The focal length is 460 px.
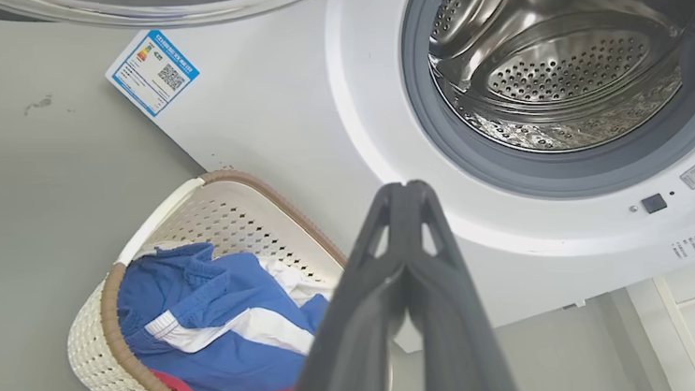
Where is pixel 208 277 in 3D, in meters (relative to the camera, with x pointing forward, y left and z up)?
(0.507, 0.141, -0.083)

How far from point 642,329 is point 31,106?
2.077 m

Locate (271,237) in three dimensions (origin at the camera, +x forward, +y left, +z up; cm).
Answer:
(59.1, 9.1, -5.0)

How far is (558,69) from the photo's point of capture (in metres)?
0.786

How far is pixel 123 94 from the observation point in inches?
24.30

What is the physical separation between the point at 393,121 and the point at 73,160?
1.203 feet

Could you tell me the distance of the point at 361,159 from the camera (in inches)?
21.92

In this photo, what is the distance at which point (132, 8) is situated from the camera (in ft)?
0.853

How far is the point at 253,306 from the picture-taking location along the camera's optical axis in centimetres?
51.3

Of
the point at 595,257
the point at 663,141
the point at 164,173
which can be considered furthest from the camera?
the point at 164,173

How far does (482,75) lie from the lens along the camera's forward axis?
2.794ft

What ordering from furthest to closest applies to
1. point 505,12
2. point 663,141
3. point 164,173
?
point 505,12
point 164,173
point 663,141

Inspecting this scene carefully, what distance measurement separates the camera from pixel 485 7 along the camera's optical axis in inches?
30.07

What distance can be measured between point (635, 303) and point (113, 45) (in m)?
2.013

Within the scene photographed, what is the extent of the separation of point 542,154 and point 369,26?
0.837 feet

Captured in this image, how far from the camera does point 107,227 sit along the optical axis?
0.569 m

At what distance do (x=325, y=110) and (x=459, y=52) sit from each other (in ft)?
1.376

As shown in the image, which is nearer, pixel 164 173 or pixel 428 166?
pixel 428 166

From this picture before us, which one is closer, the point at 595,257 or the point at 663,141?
the point at 663,141

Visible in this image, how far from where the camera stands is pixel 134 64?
58.0 cm

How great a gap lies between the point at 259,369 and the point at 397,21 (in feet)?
1.256

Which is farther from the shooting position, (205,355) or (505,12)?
(505,12)

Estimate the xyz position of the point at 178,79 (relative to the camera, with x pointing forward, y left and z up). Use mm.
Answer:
(573, 199, 137)
